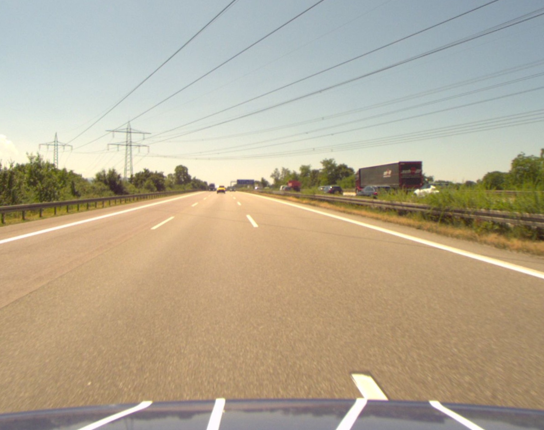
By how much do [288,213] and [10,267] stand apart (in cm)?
1555

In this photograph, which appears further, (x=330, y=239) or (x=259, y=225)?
(x=259, y=225)

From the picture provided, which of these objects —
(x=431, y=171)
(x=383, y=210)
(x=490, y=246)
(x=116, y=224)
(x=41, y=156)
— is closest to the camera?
(x=490, y=246)

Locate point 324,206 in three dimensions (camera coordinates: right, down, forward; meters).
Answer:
(3.31, -0.60, 28.80)

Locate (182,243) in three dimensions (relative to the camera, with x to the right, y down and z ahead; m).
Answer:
(-2.66, 0.81, 11.84)

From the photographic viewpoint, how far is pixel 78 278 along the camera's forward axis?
7308 mm

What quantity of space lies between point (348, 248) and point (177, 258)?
4.29 meters

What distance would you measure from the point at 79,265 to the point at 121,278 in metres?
1.72

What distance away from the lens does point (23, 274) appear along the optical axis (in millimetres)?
7701

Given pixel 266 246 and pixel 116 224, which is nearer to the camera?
pixel 266 246

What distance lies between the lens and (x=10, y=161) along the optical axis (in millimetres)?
24748

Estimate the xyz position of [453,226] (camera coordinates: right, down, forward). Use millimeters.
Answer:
(5736, 316, 14433)

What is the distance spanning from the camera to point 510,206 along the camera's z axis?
457 inches

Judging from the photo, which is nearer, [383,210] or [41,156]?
[383,210]

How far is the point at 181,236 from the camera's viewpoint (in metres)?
13.3

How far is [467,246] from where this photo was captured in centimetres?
1126

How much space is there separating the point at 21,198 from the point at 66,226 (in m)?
11.4

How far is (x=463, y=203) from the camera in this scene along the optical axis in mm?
13676

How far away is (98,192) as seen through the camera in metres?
41.2

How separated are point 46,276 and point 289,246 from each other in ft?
19.4

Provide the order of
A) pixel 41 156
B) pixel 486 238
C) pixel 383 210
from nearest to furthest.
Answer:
1. pixel 486 238
2. pixel 383 210
3. pixel 41 156

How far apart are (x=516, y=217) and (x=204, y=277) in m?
8.31

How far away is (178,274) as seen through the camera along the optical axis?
775 centimetres
